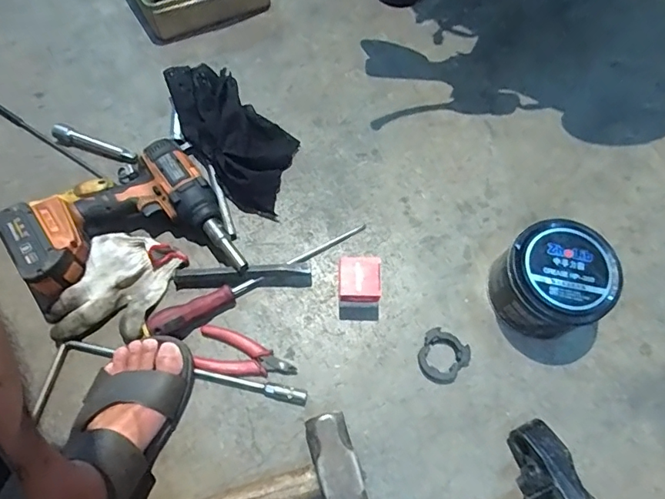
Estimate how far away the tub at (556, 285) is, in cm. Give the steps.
Edge pixels: (488, 278), (623, 278)
Physical size across the line of sight ≈ 16.5 cm
Size in pixels = 623 - 488 = 135 px
Focal length ≈ 490 px
Distance from the camera = focal length × physical size / size in pixels = 490 × 16.5 / 135 = 59.9 cm
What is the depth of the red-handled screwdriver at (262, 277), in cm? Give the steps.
Edge pixels: (146, 320), (364, 229)
Physical size across the line of sight ≈ 29.8 cm
Size in pixels = √((364 - 146)² + (320 - 229)²) = 236 px
Distance from the camera = focal length × physical size / size in pixels = 490 × 29.8 / 236 = 61.9 cm
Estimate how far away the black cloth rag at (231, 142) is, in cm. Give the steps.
Edge pixels: (164, 70), (280, 186)
Physical size across the line of sight ≈ 23.2 cm
Size in pixels = √((280 - 164)² + (186 - 70)²) = 164 px
Distance from the camera = focal length × physical size / size in pixels = 490 × 23.2 / 164 = 69.3 cm
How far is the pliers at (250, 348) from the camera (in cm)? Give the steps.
Edge pixels: (199, 328), (297, 372)
Physical size across the line of sight ≈ 13.0 cm
Size in pixels = √((297 - 199)² + (372 - 328)²) = 107 px
Distance from the camera = focal length × physical size / size in pixels = 490 × 13.0 / 107 = 59.5 cm
